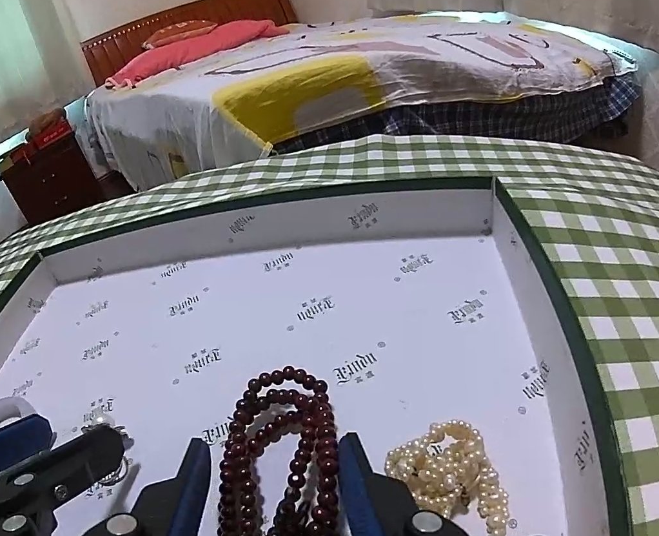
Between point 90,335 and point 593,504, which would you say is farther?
point 90,335

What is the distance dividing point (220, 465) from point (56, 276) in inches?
9.59

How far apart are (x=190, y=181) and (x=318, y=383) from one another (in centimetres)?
32.7

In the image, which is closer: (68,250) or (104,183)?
(68,250)

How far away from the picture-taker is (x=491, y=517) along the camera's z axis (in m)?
0.10

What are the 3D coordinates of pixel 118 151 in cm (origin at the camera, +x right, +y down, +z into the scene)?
(-75.5, -47.3, 128.5)

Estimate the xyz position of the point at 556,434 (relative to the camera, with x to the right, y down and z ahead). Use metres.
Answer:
(0.085, 0.054, 0.118)

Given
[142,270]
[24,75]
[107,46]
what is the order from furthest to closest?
[107,46] → [24,75] → [142,270]

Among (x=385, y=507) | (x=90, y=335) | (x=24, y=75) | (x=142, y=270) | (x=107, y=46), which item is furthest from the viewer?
(x=107, y=46)

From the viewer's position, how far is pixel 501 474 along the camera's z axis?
11.2cm

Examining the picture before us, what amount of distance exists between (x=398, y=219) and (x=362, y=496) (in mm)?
164

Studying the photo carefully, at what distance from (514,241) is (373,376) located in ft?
0.32

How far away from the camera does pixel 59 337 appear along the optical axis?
213mm

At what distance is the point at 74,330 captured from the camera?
21.5 cm

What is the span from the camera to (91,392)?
0.17 metres

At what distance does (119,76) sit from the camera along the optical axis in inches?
67.57

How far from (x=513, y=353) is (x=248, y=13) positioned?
277.6 cm

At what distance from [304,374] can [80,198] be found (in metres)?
2.15

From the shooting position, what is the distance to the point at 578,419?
0.343ft

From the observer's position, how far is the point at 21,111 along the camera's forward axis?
5.297 feet

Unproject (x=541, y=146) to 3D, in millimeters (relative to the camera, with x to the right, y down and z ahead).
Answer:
(231, -141, 373)

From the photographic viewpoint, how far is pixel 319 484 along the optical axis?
0.350 ft

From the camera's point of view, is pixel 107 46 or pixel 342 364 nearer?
pixel 342 364
